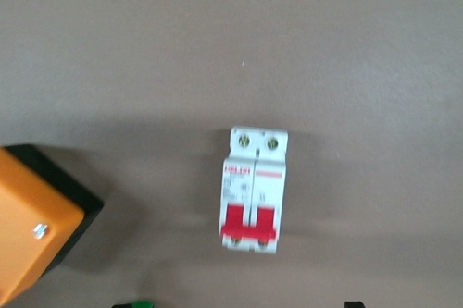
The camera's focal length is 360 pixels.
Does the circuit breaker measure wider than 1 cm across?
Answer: Yes.
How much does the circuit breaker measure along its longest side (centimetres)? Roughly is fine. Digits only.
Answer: 8
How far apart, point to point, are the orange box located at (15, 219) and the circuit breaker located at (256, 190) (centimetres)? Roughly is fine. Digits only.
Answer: 15
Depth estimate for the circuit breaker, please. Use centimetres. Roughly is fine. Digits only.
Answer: 21
